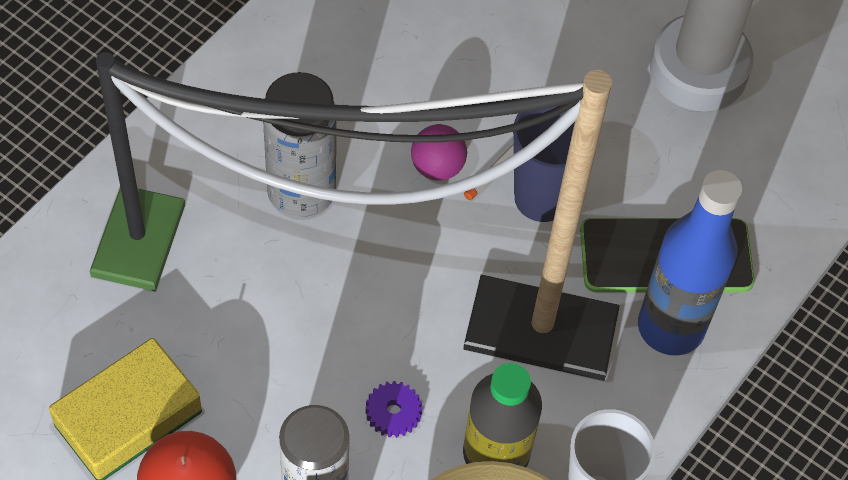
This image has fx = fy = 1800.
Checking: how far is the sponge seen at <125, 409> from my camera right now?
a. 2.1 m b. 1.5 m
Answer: b
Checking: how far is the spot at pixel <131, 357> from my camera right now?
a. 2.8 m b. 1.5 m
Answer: b
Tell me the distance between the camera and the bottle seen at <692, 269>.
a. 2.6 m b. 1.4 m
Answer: b
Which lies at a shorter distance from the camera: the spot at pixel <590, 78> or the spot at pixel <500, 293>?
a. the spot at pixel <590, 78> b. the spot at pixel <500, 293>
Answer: a
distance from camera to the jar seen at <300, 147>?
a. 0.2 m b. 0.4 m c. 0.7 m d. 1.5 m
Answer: d
